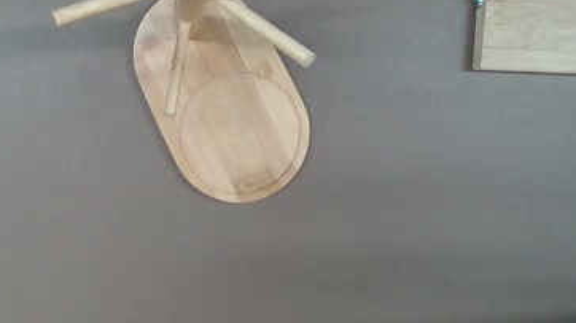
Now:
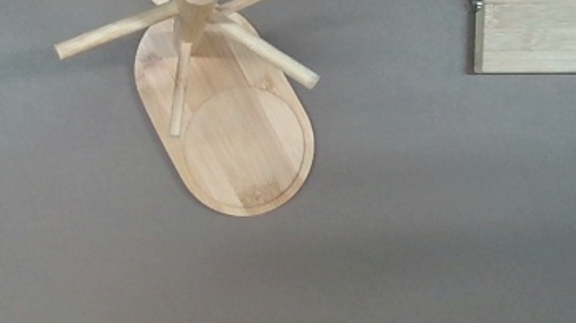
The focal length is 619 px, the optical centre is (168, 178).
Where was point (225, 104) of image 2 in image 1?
[222, 89]
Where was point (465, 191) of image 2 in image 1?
[458, 188]
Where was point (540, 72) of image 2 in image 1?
[538, 72]
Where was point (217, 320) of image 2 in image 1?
[205, 306]
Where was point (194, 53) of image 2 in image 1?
[193, 36]
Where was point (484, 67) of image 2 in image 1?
[483, 64]
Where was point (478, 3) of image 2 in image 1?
[479, 0]
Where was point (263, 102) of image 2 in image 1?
[260, 89]
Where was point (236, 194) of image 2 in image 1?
[229, 180]
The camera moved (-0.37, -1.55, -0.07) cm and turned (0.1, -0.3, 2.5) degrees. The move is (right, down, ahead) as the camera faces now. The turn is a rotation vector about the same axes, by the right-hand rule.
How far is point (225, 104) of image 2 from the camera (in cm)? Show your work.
Match in image 1: (222, 89)
Lens distortion: small
Without the rotation = (222, 89) rotated by (-0.1, 0.3, -2.5) degrees = (221, 88)
Parallax in y = 88 - 104 = -16 px
Pixels from centre = 88 - 178 = -90 px
Depth = (focal length * move down - pixels from centre * move ahead) / parallax = (619 * (-1.55) - (-90) * (-0.07)) / (-16) = (-959.45 - 6.3) / (-16) = -965.75 / (-16) = 60.4 cm
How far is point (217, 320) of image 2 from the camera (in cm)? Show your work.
Match in image 1: (205, 306)
Lens distortion: small
Without the rotation = (205, 306) rotated by (-0.1, 0.3, -2.5) degrees = (214, 305)
Parallax in y = 305 - 320 = -15 px
Pixels from centre = 305 - 178 = 127 px
Depth = (focal length * move down - pixels from centre * move ahead) / parallax = (619 * (-1.55) - 127 * (-0.07)) / (-15) = (-959.45 - (-8.89)) / (-15) = -950.56 / (-15) = 63.4 cm
